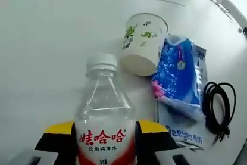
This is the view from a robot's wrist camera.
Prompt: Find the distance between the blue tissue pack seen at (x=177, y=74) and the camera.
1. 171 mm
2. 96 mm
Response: 1

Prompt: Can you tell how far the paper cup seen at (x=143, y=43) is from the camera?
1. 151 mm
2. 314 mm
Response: 1

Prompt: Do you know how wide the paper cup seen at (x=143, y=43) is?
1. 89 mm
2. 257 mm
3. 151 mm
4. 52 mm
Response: 4

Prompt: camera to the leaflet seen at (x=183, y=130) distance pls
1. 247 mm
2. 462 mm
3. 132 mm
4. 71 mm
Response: 3

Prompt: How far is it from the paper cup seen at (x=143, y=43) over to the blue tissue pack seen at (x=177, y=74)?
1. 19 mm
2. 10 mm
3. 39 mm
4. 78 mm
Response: 4

